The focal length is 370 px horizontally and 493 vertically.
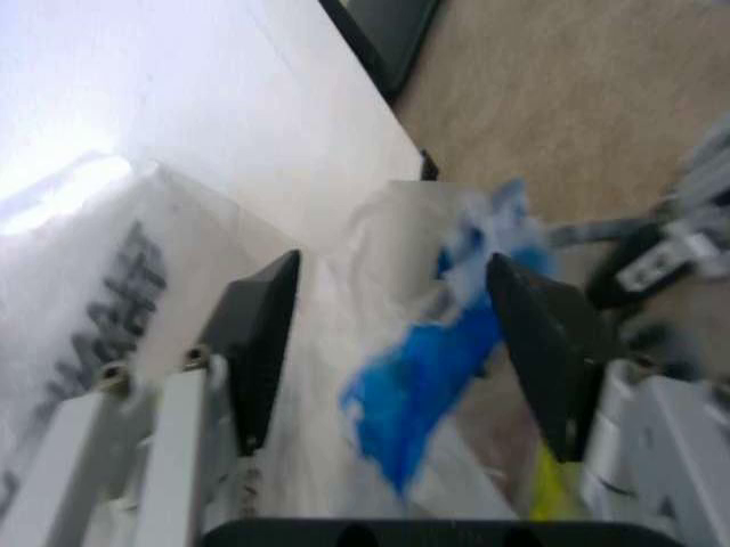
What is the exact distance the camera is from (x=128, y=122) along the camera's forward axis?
349mm

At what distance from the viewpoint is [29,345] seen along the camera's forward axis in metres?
0.27

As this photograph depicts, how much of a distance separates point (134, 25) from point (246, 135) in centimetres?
13.3

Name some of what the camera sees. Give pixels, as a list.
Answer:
- garbage bag (422, 381)

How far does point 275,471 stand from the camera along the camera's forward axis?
36.5 centimetres

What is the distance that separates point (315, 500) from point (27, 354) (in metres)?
0.26

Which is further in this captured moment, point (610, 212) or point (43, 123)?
point (610, 212)

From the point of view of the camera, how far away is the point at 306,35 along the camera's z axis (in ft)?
1.77

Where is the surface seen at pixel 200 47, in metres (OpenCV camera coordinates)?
(-0.182, -0.195, 0.412)

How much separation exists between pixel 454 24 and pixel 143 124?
0.82 meters

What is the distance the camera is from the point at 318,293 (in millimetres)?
483

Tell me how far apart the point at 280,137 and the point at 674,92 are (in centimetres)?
55.0

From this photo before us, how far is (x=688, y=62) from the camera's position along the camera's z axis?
1.701 ft

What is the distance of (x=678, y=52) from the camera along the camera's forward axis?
532mm

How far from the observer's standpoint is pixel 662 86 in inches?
20.93

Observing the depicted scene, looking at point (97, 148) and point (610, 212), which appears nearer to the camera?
point (97, 148)

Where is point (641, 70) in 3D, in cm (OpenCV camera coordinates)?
(42.5, -24.0, 55.9)

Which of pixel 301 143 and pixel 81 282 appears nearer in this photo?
pixel 81 282
